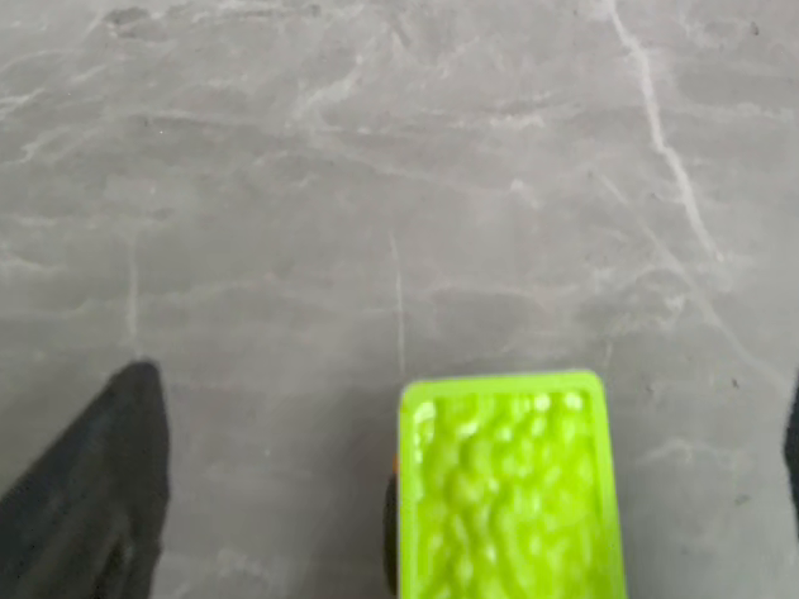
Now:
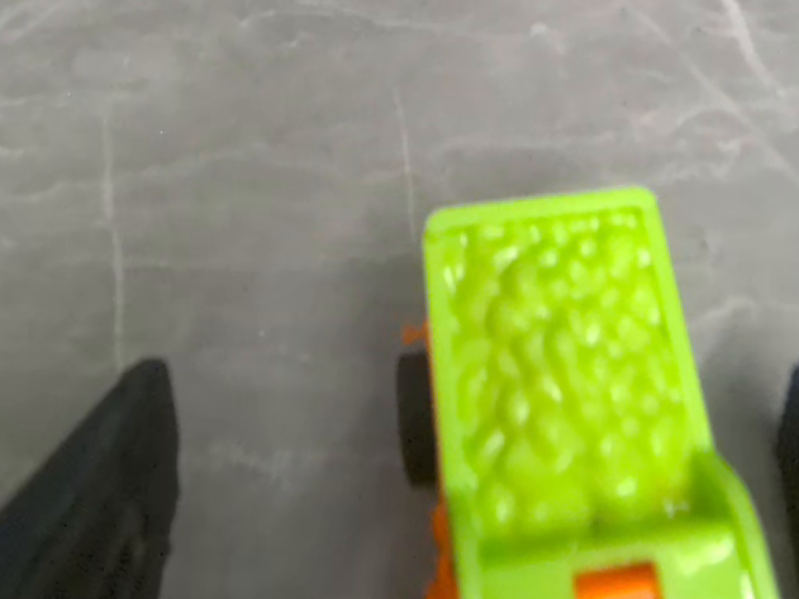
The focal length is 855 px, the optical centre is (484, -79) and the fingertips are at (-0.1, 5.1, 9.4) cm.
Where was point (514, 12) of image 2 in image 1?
[496, 168]
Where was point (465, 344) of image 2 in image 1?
[426, 507]
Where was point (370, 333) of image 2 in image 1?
[361, 457]
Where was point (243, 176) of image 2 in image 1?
[254, 305]
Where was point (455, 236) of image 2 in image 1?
[425, 405]
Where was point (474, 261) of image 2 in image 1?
[440, 431]
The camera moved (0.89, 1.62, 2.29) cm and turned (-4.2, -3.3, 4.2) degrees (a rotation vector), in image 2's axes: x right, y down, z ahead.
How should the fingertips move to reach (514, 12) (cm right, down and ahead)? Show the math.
Same point in image 1: (496, 168)
Lens distortion: small, but non-square pixels can throw off triangulation
Depth ≈ 13.1 cm
Right of the camera = (x - centre x) · depth / focal length = (514 - 484) · 13.1 / 855 = 0.5 cm
Down from the camera = (y - centre y) · depth / focal length = (12 - (-79)) · 13.1 / 855 = 1.4 cm
Offset = (right, down, depth) - fingertips = (0.5, 1.4, 13.1) - (-0.1, 5.1, 9.4) = (0.6, -3.7, 3.7) cm
Between the fingers? no
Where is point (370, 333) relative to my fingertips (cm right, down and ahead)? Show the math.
Same point in image 1: (361, 457)
Lens distortion: small
Without the rotation = (361, 457) rotated by (4.2, 3.3, -4.2) degrees = (450, 376)
Parallax in x = 450 - 370 = 80 px
Pixels from centre = 450 - 484 = -34 px
Depth = (focal length · move right - pixels from centre · move ahead) / parallax = (855 · 0.89 - (-34) · 2.29) / 80 = (760.95 - (-77.86)) / 80 = 838.81 / 80 = 10.5 cm
Right of the camera ≈ -1.4 cm
Down from the camera ≈ 4.7 cm
Offset = (right, down, depth) - fingertips = (-1.4, 4.7, 10.5) - (-0.1, 5.1, 9.4) = (-1.3, -0.4, 1.1) cm
Between the fingers? maybe
